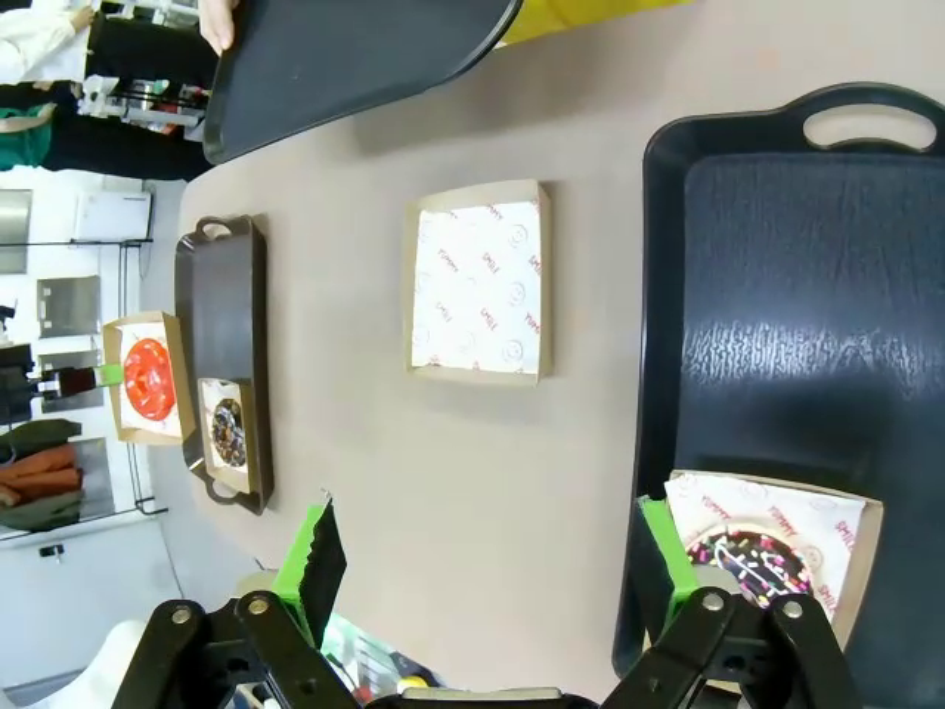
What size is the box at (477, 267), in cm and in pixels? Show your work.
Physical size ≈ 15.4 cm
Opposite edges: (477, 186), (477, 381)
Size in the image = 381 − 186 = 195 px
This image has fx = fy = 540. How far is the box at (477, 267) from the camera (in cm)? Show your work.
Distance from the camera = focal length × physical size ÷ size in the image = 540 × 15.4 ÷ 195 = 42.6 cm
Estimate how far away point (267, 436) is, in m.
0.65
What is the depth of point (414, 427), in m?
0.49
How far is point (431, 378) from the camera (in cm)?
46.8
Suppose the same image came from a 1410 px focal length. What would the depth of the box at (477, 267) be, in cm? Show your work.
Distance from the camera = focal length × physical size ÷ size in the image = 1410 × 15.4 ÷ 195 = 111.4 cm
